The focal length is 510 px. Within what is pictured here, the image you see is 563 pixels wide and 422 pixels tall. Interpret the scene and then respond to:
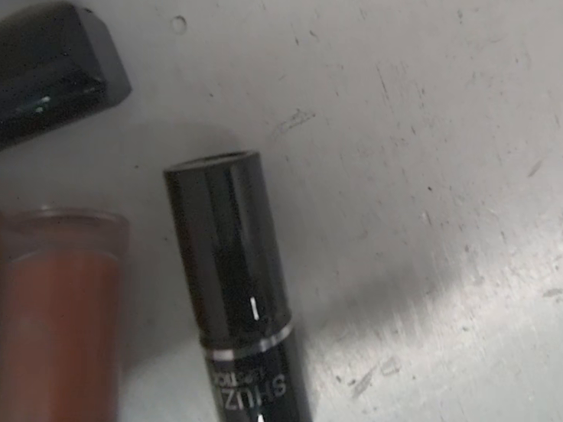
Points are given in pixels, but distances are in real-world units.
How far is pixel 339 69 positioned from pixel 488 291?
0.229 ft

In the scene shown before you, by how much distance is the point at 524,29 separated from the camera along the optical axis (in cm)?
12.2

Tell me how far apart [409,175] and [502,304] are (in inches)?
1.73

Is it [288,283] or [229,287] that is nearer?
[229,287]

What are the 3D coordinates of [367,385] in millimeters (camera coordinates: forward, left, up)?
(143, -25, -44)

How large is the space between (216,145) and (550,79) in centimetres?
8.8

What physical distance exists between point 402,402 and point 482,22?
0.099 m

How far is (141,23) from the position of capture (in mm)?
123

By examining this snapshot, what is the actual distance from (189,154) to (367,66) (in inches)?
1.89

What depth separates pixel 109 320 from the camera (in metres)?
0.122

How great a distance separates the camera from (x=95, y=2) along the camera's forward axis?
0.397 ft

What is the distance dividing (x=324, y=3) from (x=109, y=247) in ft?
0.236

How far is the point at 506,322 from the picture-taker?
0.139 meters

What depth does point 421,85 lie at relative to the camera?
0.411 feet

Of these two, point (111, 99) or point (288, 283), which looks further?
point (288, 283)

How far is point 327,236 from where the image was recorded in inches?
5.29

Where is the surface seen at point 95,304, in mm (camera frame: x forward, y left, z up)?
(120, 37, -18)

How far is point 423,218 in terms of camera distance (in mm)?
133

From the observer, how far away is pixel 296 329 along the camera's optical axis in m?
0.140

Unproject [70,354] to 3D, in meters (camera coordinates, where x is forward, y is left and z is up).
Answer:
(0.119, 0.041, -0.027)
